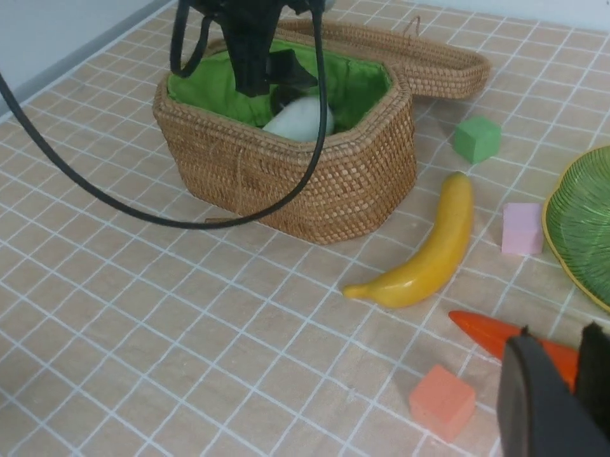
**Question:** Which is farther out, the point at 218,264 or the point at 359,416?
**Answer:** the point at 218,264

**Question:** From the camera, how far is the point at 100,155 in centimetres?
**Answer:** 79.0 centimeters

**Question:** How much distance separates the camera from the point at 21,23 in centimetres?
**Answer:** 92.2 centimeters

